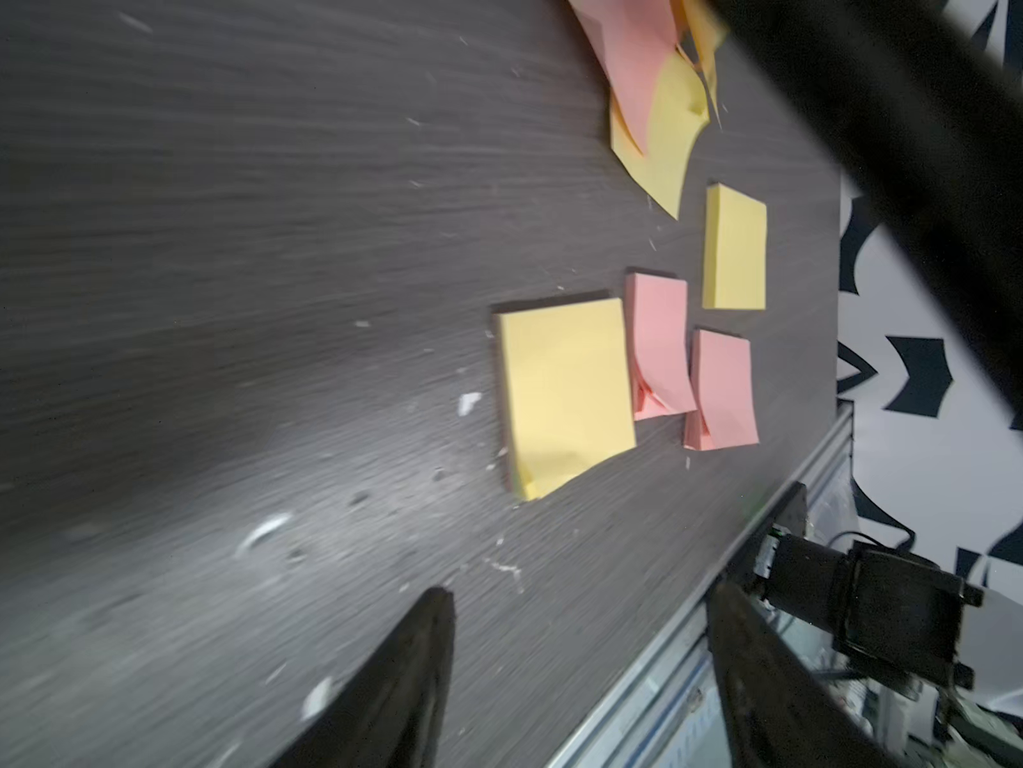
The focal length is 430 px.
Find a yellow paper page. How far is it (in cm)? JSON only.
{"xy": [564, 345], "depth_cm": 19.8}
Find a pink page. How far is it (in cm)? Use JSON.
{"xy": [653, 294], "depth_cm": 24.6}
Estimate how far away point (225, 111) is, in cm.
11.4
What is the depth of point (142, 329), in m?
0.107
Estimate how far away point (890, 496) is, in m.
0.609
